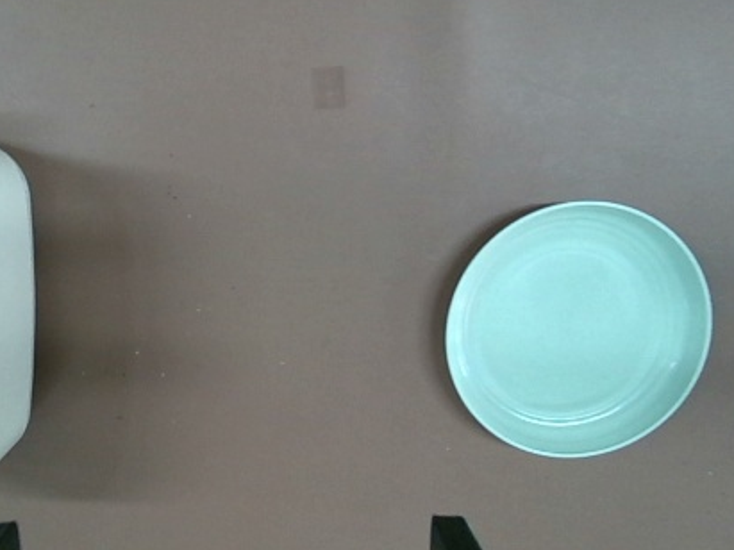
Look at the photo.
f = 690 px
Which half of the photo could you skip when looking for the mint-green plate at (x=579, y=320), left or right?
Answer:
left
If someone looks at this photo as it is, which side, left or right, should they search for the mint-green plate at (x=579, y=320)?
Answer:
right
